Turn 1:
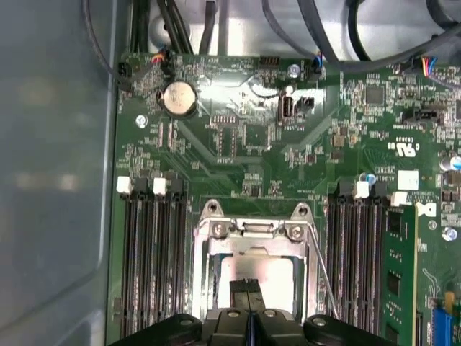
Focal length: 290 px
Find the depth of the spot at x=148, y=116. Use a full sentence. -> The camera is separated from the spot at x=148, y=116 by 179 millimetres.
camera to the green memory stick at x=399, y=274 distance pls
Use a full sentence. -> The camera depth at the green memory stick at x=399, y=274 is 154 millimetres.
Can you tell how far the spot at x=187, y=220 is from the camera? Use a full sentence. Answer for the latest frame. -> Along the camera's viewing axis, the spot at x=187, y=220 is 176 millimetres out.
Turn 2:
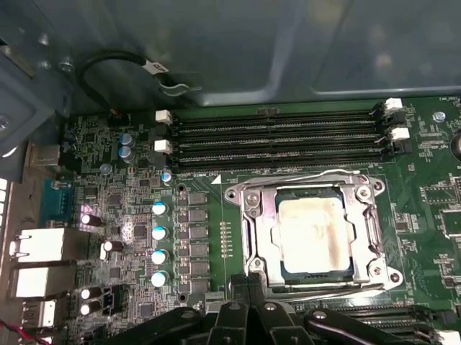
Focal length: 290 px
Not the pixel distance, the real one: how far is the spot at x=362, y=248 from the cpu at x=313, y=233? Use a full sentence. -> The 3D distance between the spot at x=362, y=248 and the cpu at x=313, y=233 comes to 29 millimetres.
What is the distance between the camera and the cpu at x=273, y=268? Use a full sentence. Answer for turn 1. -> In camera coordinates, the cpu at x=273, y=268 has a depth of 167 millimetres.
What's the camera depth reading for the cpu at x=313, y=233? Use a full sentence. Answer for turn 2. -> From the lens, the cpu at x=313, y=233 is about 168 millimetres away.
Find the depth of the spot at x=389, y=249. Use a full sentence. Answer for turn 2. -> The spot at x=389, y=249 has a depth from the camera of 173 millimetres.
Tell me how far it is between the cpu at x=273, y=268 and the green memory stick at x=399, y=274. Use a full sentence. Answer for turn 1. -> A string stretched from the cpu at x=273, y=268 to the green memory stick at x=399, y=274 would measure 68 millimetres.
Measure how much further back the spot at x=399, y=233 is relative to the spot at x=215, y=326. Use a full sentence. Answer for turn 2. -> Seen from the camera, the spot at x=399, y=233 lies further off than the spot at x=215, y=326 by about 83 millimetres.
